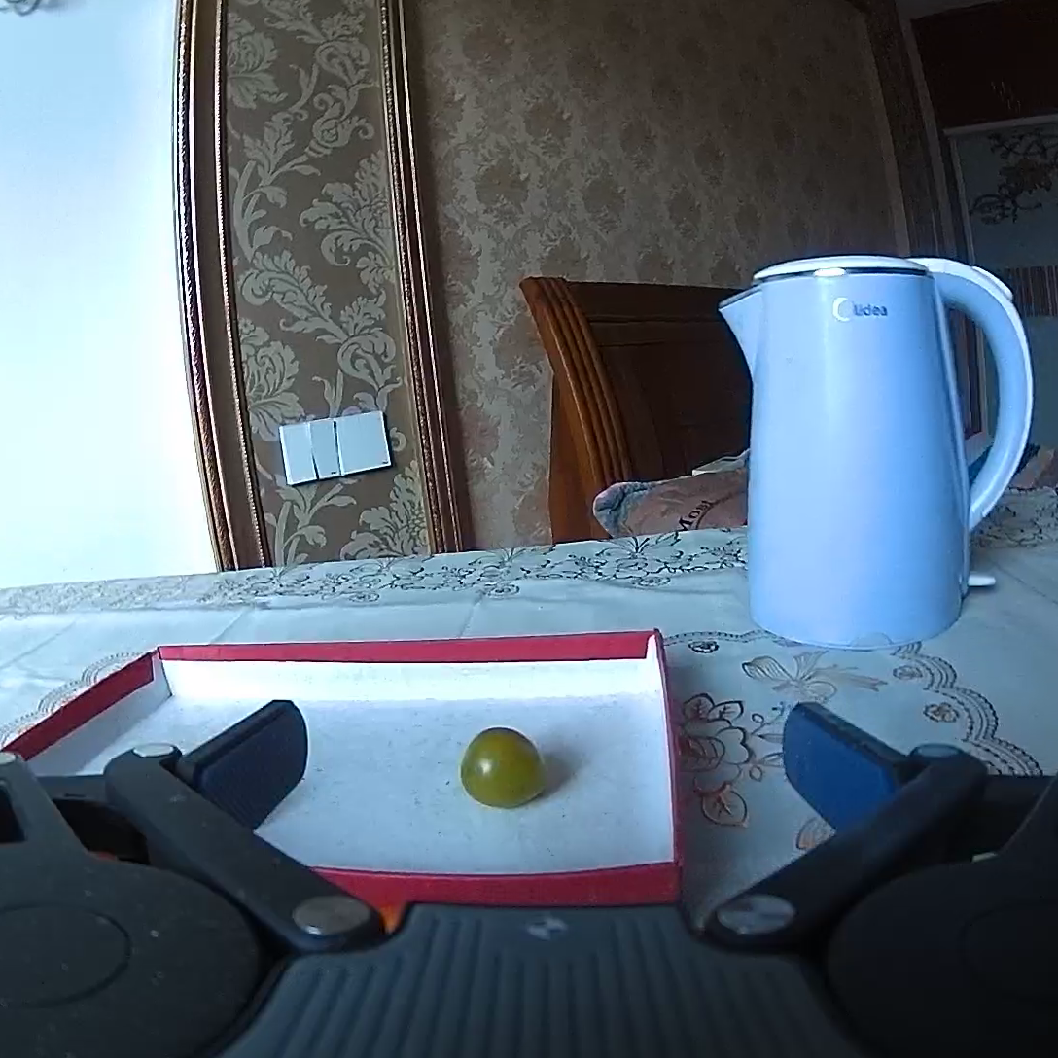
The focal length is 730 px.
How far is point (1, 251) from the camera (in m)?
0.795
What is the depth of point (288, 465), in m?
1.038
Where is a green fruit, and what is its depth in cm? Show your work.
Position in the image: (504, 768)
Edge pixels: (459, 768), (546, 768)
Span in the image = 546 − 459 = 87 px
Real span ≈ 3.5 cm
Distance from the camera = focal length × real span / span in the image = 730 × 3.5 / 87 = 29.4 cm
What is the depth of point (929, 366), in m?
0.382
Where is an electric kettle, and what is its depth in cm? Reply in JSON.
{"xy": [859, 460], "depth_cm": 39.5}
